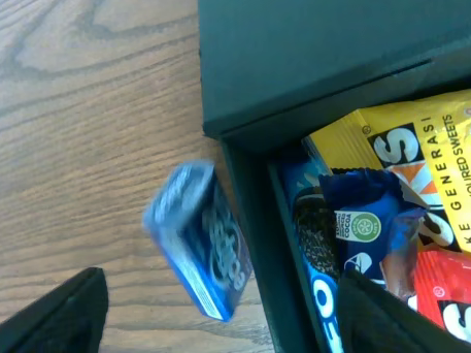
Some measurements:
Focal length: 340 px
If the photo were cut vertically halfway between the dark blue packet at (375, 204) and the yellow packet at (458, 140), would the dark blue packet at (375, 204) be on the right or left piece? left
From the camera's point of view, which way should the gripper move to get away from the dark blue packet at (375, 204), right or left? left
